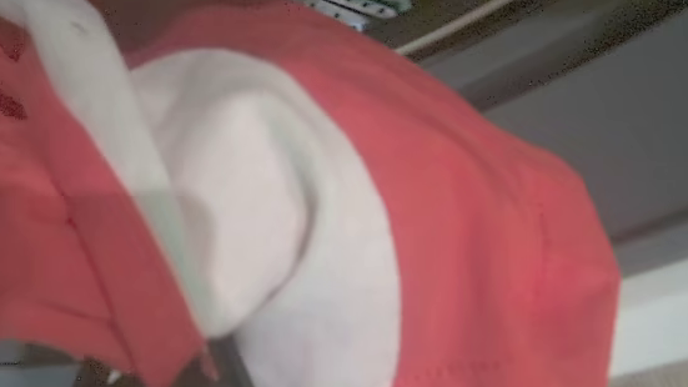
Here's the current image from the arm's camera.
Range to point (682,76)? 17.4 centimeters
Depth of point (651,164) from the viewer? 17.6 centimeters
Distance from point (682,235) to point (681,115)? 2.9 centimeters
What's the distance between point (651,164) and point (682,76)? 2.2 centimeters
Depth estimate for point (682,235), please. 17.2 centimeters
